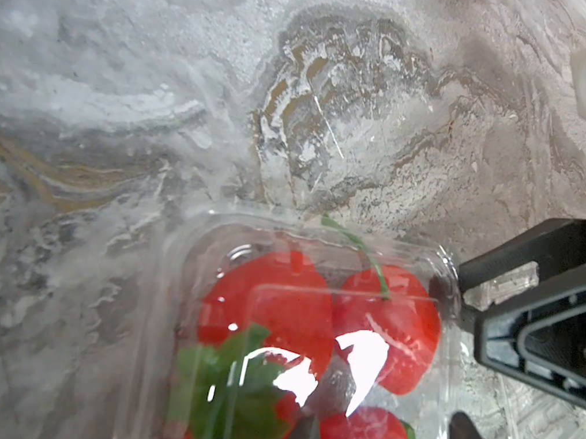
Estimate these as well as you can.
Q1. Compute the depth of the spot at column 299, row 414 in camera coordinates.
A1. Approx. 10.8 centimeters

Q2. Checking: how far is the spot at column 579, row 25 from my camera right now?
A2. Approx. 33.1 centimeters

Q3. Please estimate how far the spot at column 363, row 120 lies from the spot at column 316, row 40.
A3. Approx. 3.7 centimeters

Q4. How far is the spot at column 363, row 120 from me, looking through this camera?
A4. Approx. 17.3 centimeters

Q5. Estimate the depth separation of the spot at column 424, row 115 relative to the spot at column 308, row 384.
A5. Approx. 8.4 centimeters

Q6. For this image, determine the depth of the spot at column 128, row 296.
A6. Approx. 12.2 centimeters

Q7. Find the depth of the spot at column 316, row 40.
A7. Approx. 16.3 centimeters

